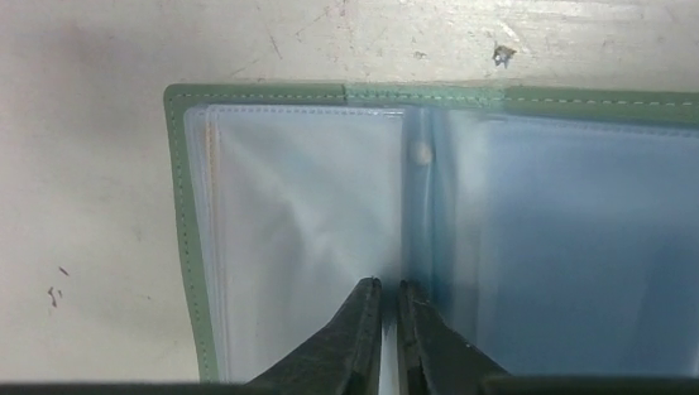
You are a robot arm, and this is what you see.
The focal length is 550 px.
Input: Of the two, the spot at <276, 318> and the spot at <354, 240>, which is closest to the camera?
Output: Should be the spot at <354, 240>.
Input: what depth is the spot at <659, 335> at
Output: It's roughly 118 millimetres from the lens.
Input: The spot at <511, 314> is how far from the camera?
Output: The depth is 133 millimetres.
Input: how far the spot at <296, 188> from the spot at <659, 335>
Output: approx 98 millimetres
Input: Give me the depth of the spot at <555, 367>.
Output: Somewhere near 131 millimetres.
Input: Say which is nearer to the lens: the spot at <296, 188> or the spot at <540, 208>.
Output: I'd say the spot at <540, 208>.
